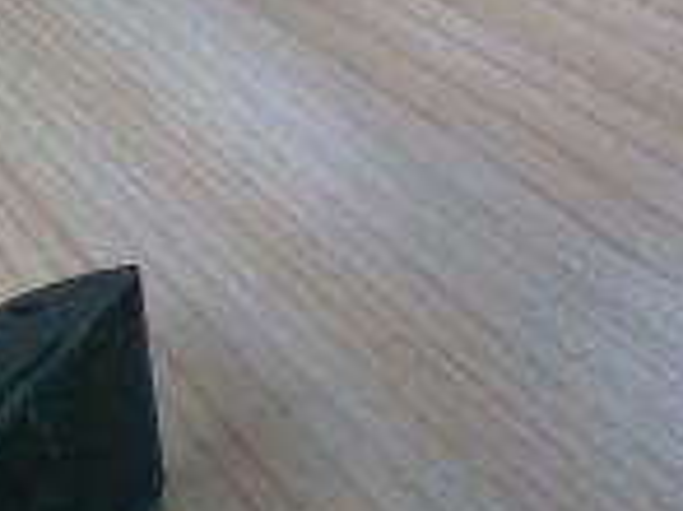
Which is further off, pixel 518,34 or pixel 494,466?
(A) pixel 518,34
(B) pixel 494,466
A
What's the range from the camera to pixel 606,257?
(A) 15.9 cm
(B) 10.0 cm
B
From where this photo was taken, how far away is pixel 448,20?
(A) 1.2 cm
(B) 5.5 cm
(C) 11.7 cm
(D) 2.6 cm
C
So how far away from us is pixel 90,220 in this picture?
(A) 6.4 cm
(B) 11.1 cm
B
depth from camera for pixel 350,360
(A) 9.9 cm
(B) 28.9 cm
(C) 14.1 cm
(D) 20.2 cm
A
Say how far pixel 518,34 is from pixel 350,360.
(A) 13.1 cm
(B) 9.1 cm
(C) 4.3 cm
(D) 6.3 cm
C
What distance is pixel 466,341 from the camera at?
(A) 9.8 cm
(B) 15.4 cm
A
